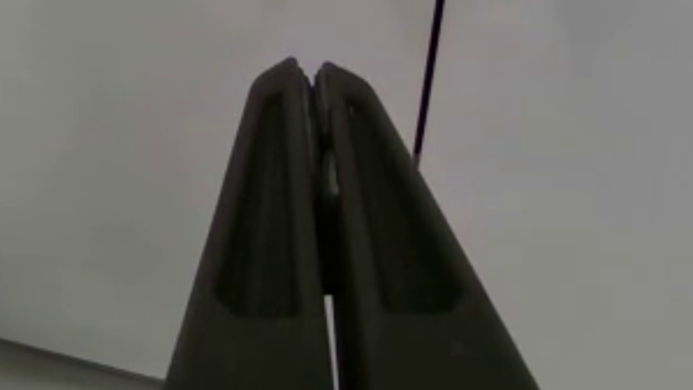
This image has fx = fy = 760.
point (562, 26) z distance from camera (millimetres): 390
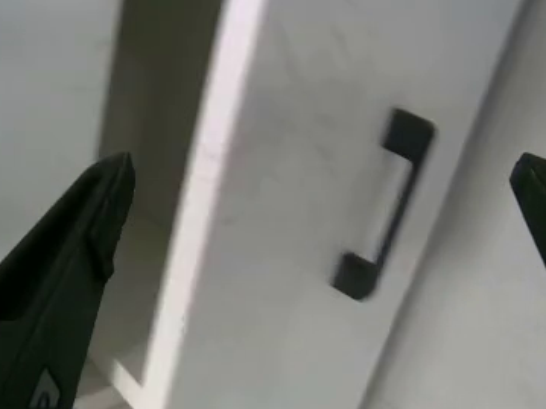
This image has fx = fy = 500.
point (388, 394) z distance from camera (millimetres): 354
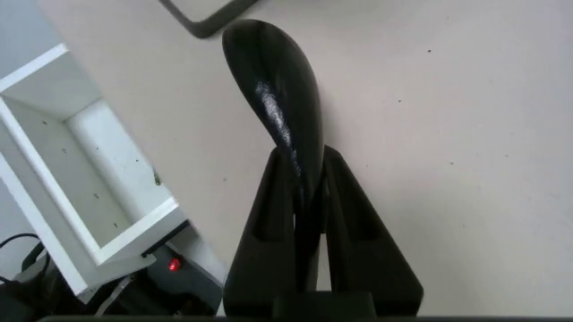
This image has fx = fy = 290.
point (406, 87) z distance from camera (millimetres): 158
